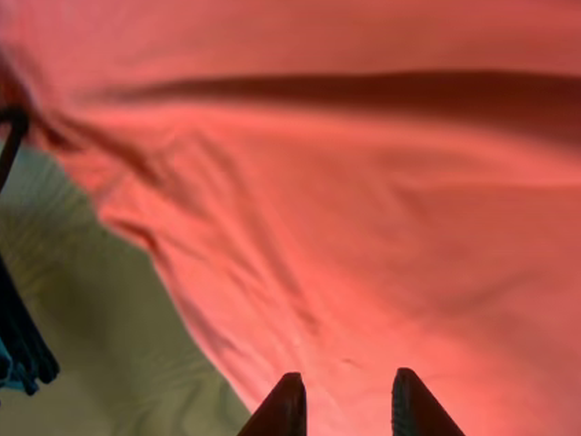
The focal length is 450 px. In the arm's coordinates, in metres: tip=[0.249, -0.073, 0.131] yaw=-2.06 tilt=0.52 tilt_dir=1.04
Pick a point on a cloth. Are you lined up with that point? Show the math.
Cloth: pixel (462, 202)
Going straight down, the gripper lands at: (499, 210)
Error right in the image ≈ -0.018 m
Error up in the image ≈ 0.000 m
Image right, in the arm's axes = (cos(yaw), sin(yaw)) = (cos(-2.06), sin(-2.06)) = (-0.470, -0.883)
Image up, in the arm's axes = (-sin(yaw), cos(yaw)) = (0.883, -0.470)
Move = error right · image right + error up · image up = -0.018 · (-0.470, -0.883) + 0.000 · (0.883, -0.470) = (0.008, 0.016) m
Goal = tip + move = (0.249, -0.073) + (0.008, 0.016) = (0.257, -0.057) m
Distance to move = √(0.008² + 0.016²) = 0.018 m
Lined up (within 0.02 m)? 0.018 < 0.02, so yes
